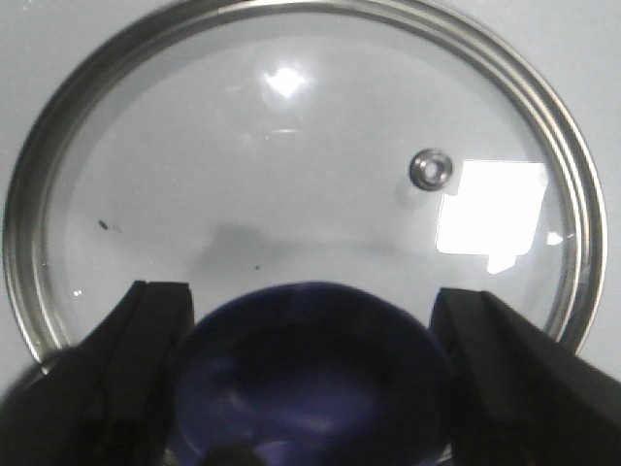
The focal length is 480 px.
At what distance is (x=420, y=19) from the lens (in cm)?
12.3

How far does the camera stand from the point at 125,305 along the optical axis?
0.101 meters

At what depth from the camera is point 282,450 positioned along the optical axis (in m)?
0.100

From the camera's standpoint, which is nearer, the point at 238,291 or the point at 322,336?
the point at 322,336

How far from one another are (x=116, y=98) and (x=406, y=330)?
96 mm

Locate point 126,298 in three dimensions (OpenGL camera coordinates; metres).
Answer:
(-0.039, -0.018, -0.103)

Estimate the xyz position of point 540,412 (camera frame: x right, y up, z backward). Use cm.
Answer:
(3.7, -3.2, -7.8)

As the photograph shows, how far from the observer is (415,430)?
9.7cm

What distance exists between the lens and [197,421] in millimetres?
97

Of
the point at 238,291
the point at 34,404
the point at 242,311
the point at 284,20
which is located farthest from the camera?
the point at 238,291

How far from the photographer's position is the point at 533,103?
0.129 meters

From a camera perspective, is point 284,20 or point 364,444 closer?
point 364,444

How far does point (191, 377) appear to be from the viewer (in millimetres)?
95

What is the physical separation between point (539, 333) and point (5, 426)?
8.8cm

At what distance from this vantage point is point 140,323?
0.315 feet

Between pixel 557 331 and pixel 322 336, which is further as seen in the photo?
pixel 557 331

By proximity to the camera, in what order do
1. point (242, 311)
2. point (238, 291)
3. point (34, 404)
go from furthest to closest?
1. point (238, 291)
2. point (242, 311)
3. point (34, 404)

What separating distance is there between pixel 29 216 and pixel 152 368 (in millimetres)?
80

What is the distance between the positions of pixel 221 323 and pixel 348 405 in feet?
0.102

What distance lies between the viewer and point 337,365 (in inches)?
3.83

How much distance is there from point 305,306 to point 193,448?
37 millimetres

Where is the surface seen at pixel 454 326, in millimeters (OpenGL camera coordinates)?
(29, -23, -98)
